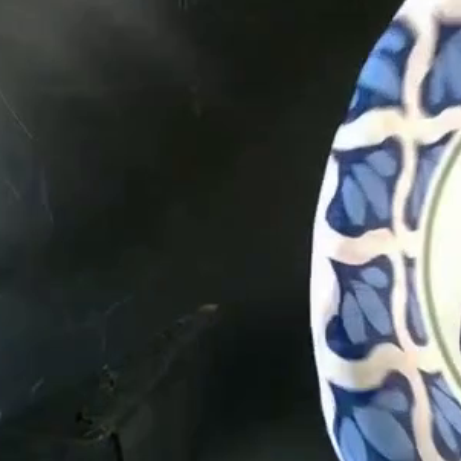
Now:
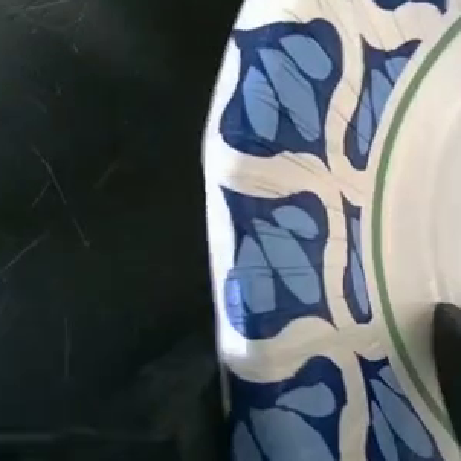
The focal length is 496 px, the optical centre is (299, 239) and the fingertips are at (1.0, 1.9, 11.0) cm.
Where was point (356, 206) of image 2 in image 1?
[411, 258]
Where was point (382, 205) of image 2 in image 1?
[430, 251]
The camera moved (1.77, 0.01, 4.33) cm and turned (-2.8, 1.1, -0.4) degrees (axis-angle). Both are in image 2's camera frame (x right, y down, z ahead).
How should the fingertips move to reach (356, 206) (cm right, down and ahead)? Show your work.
In image 1: (411, 258)
Lens distortion: small
Corrected for the turn = (411, 258) rotated by (2.8, -1.1, 0.4) degrees = (401, 234)
Disparity in x = 401 - 356 = 45 px
Pixels from centre = 401 - 299 = 102 px
Depth = (focal length × move right - pixels from centre × move ahead) / disparity = (496 × 1.77 - 102 × 4.33) / 45 = (877.92 - 441.66) / 45 = 436.26 / 45 = 9.7 cm
Right of the camera = (x - centre x) × depth / focal length = (356 - 299) × 9.7 / 496 = 1.1 cm
Down from the camera = (y - centre y) × depth / focal length = (206 - 239) × 9.7 / 496 = -0.6 cm
From the fingertips = (right, down, depth) - fingertips = (1.1, -0.6, 9.7) - (1.0, 1.9, 11.0) = (0.1, -2.5, -1.3) cm
Is that point where the fingertips would close? no
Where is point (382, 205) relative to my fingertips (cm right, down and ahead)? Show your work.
In image 1: (430, 251)
Lens distortion: small
Corrected for the turn = (430, 251) rotated by (2.8, -1.1, 0.4) degrees = (420, 228)
Disparity in x = 420 - 382 = 38 px
Pixels from centre = 420 - 299 = 121 px
Depth = (focal length × move right - pixels from centre × move ahead) / disparity = (496 × 1.77 - 121 × 4.33) / 38 = (877.92 - 523.93) / 38 = 353.99 / 38 = 9.3 cm
Right of the camera = (x - centre x) × depth / focal length = (382 - 299) × 9.3 / 496 = 1.6 cm
Down from the camera = (y - centre y) × depth / focal length = (205 - 239) × 9.3 / 496 = -0.6 cm
From the fingertips = (right, down, depth) - fingertips = (1.6, -0.6, 9.3) - (1.0, 1.9, 11.0) = (0.6, -2.5, -1.7) cm
Is that point where the fingertips would close? no
